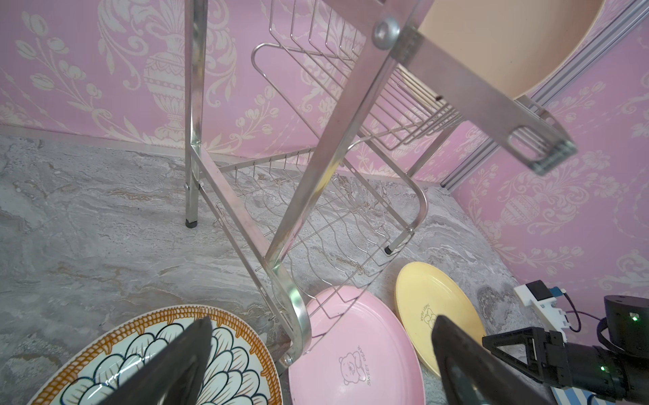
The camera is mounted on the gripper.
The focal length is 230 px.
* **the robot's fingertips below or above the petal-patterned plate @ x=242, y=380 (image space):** above
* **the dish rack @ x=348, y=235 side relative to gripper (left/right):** right
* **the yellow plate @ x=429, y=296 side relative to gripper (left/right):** right
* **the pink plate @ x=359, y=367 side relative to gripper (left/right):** right
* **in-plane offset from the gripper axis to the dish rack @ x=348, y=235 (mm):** 60 to the right, then 191 down
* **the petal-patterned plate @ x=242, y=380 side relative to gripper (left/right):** left
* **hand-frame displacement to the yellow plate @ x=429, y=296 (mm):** 221 to the right, then 283 down, then 264 forward
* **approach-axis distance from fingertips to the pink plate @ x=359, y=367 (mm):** 125
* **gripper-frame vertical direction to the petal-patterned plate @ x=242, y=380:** down
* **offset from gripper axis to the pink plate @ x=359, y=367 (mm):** 55 to the right, then 256 down
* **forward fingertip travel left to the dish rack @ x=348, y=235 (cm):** 33
